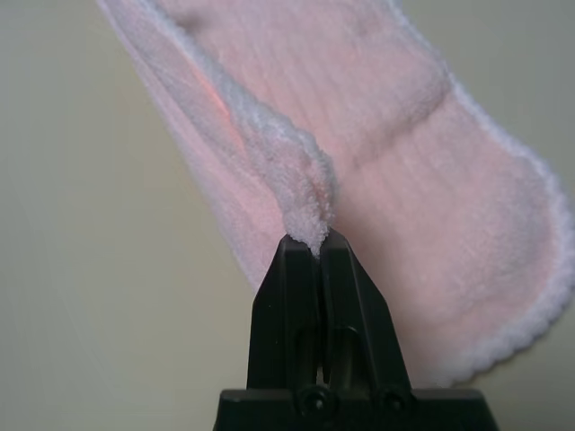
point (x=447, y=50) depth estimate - 0.230 m
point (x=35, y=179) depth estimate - 0.246 m
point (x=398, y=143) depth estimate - 0.190 m
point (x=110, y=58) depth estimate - 0.271 m
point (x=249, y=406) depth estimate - 0.063 m
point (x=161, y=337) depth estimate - 0.196 m
